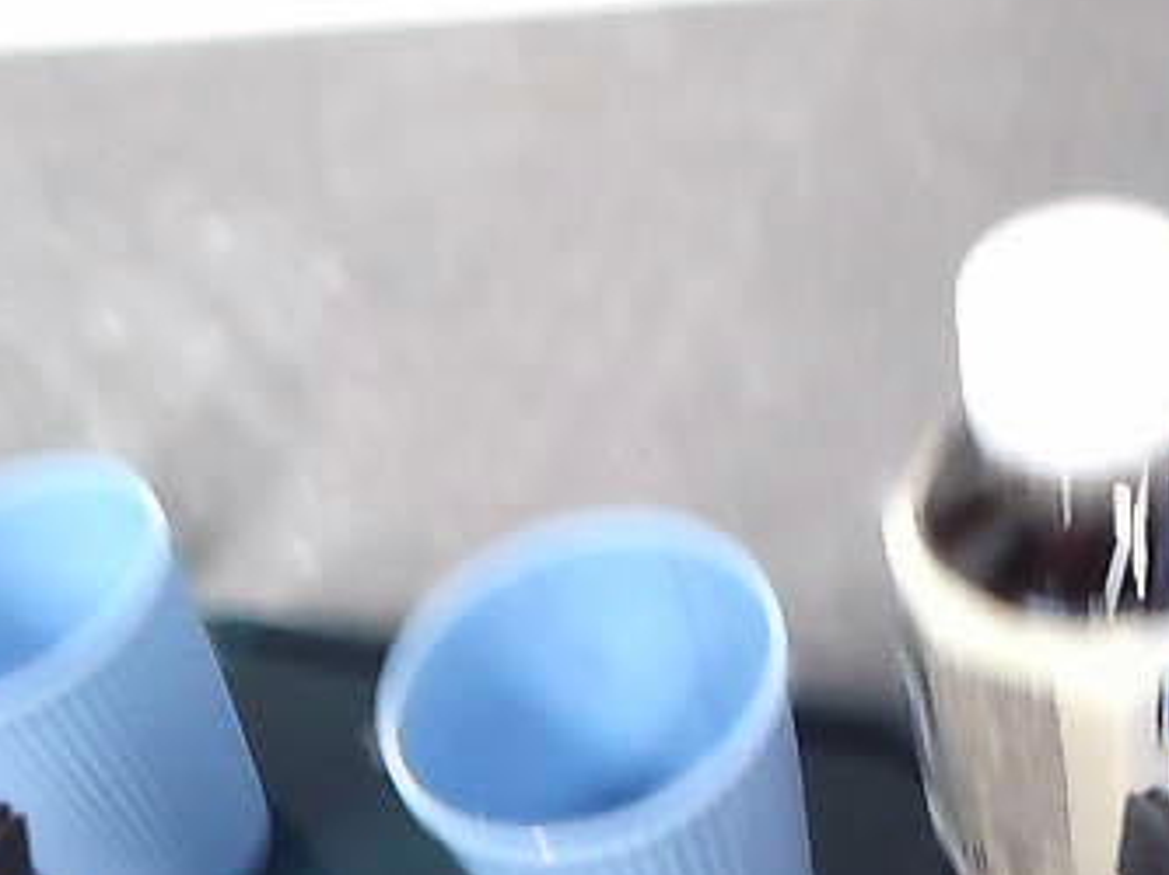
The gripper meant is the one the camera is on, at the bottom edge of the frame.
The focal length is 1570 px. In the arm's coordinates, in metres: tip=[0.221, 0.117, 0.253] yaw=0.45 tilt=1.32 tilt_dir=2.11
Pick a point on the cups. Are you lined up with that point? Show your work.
Cups: pixel (61, 691)
Spot straight below the gripper: below the image
Gap right in the image ≈ -0.156 m
Gap up in the image ≈ 0.172 m
Image right, in the arm's axes = (cos(yaw), sin(yaw)) = (cos(0.45), sin(0.45)) = (0.900, 0.435)
Image up, in the arm's axes = (-sin(yaw), cos(yaw)) = (-0.435, 0.900)
Move = gap right * image right + gap up * image up = -0.156 * (0.900, 0.435) + 0.172 * (-0.435, 0.900) = (-0.215, 0.087) m
Goal = tip + move = (0.221, 0.117) + (-0.215, 0.087) = (0.006, 0.204) m
Length of the move = sqrt((-0.215)^2 + 0.087^2) = 0.232 m
Lined up (within 0.02 m)? 0.232 >= 0.02, so no
